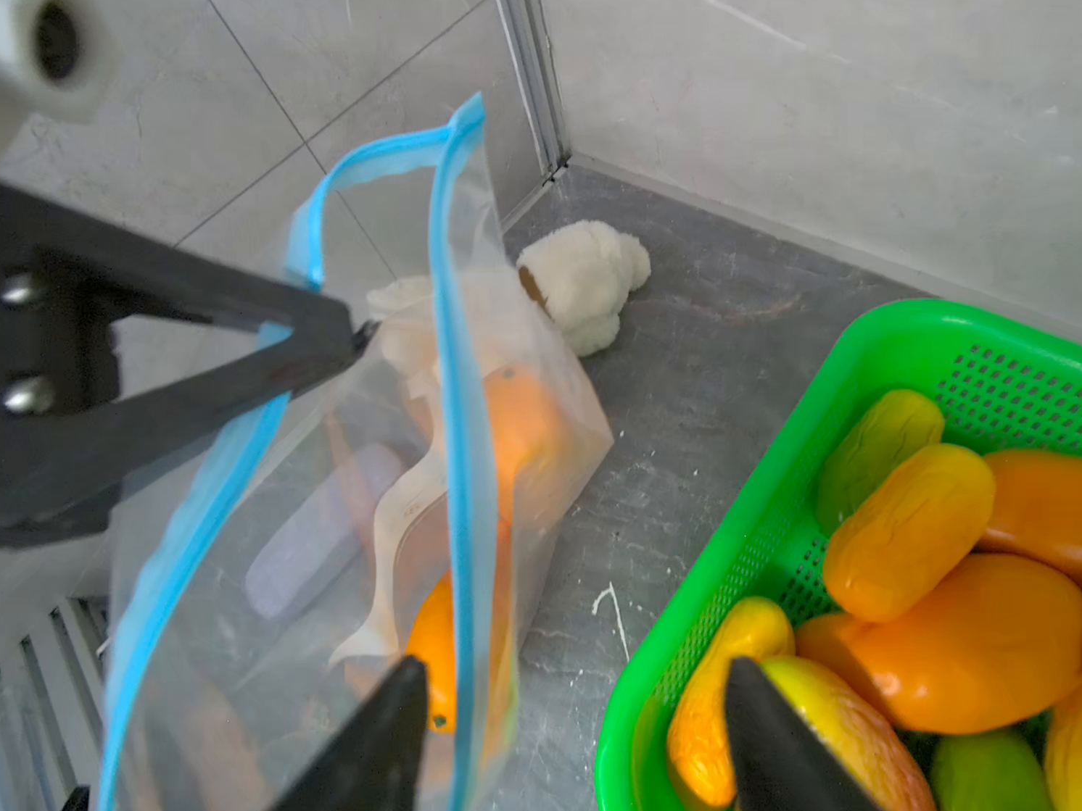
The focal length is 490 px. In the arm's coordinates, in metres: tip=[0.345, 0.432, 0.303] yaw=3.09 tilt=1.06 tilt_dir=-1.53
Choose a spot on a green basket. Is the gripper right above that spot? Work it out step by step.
Green basket: pixel (726, 588)
Spot straight below the gripper: (649, 722)
Offset right in the picture ≈ 0.051 m
Offset up in the picture ≈ 0.066 m
Picture right, in the arm's axes = (cos(yaw), sin(yaw)) = (cos(3.09), sin(3.09)) = (-0.999, 0.052)
Picture up, in the arm's axes = (-sin(yaw), cos(yaw)) = (-0.052, -0.999)
Move = offset right × picture right + offset up × picture up = 0.051 × (-0.999, 0.052) + 0.066 × (-0.052, -0.999) = (-0.054, -0.063) m
Goal = tip + move = (0.345, 0.432) + (-0.054, -0.063) = (0.291, 0.369) m
Length of the move = √((-0.054)² + (-0.063)²) = 0.083 m
Lined up (within 0.02 m)? 0.083 ≥ 0.02, so no
